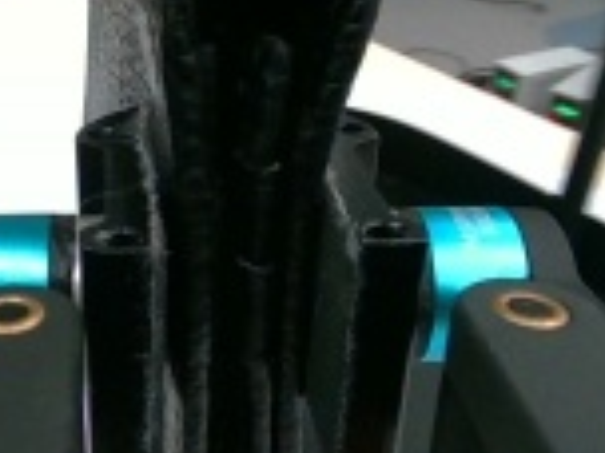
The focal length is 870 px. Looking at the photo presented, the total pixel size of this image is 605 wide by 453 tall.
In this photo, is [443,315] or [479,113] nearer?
[443,315]

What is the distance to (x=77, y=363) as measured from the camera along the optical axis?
0.221 ft

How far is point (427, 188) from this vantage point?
0.396 meters

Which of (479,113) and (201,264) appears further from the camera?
(479,113)

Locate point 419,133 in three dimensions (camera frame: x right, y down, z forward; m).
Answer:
(0.049, -0.041, 0.392)

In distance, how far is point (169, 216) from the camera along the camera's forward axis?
8.9cm

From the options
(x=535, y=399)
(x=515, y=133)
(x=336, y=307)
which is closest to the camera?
(x=535, y=399)

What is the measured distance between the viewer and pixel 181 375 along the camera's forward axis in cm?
9.3

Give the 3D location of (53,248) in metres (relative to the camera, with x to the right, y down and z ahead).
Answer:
(-0.025, 0.002, 0.086)

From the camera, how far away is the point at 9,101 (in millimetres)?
459

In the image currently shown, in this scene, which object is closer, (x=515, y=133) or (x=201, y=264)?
(x=201, y=264)

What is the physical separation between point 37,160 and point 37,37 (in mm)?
165

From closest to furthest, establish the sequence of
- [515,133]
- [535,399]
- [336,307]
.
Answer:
[535,399], [336,307], [515,133]

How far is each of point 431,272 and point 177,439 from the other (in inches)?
1.33

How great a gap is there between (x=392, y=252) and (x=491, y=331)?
1.3cm

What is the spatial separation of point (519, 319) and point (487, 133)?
41.0 centimetres

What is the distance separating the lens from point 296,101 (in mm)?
87

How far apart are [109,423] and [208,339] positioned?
0.046 feet

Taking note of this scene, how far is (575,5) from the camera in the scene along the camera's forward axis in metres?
2.733

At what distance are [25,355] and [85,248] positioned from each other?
0.050 ft

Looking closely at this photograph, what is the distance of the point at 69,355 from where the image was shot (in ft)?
0.224

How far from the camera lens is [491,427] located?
0.074m

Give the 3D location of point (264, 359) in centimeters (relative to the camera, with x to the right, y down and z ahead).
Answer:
(-0.4, 1.4, 9.4)
